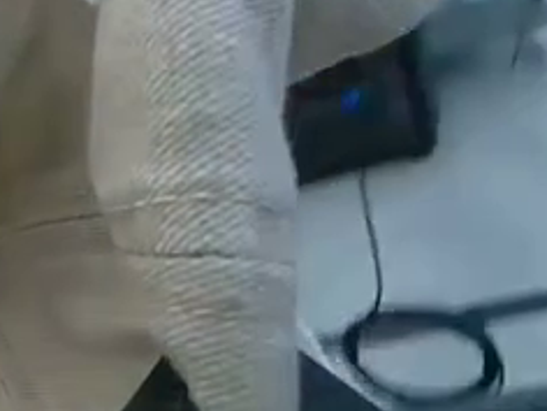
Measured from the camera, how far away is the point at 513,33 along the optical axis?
2.778m

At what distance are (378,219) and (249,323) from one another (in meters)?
2.079

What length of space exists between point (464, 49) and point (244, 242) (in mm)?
2902

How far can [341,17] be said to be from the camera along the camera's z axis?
12.1 centimetres

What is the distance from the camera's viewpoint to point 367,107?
2.289m

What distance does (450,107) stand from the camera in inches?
101.28

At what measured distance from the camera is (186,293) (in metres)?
0.081

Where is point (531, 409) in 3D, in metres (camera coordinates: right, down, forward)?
(0.124, 0.100, 0.388)

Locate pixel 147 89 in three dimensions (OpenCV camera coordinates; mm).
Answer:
(-15, -14, 89)

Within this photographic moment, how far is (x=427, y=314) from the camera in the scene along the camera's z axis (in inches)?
67.99

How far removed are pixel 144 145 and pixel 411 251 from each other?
76.09 inches

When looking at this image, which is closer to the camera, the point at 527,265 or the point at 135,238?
the point at 135,238

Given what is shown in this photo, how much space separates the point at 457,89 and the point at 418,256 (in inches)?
35.89

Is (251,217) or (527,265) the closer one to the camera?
(251,217)

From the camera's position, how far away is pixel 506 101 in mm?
2509

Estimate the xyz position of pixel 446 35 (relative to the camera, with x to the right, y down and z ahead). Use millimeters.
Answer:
(600, -602, 2836)

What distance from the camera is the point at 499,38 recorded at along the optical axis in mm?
2794

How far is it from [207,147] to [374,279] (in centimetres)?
183.7

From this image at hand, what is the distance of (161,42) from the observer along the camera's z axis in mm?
89

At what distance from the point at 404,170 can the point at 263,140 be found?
2.261 m
